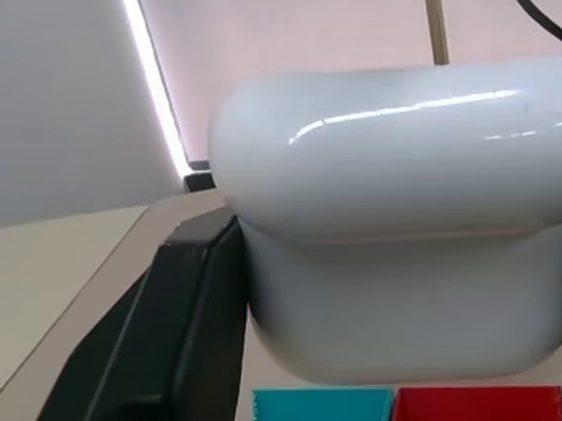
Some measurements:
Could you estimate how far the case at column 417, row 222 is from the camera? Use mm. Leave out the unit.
78
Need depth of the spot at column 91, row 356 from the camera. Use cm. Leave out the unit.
6.8
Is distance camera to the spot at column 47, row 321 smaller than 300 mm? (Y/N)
N
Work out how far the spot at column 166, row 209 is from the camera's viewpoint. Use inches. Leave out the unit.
26.4
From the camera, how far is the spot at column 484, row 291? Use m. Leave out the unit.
0.087
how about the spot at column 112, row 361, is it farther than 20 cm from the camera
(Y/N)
N
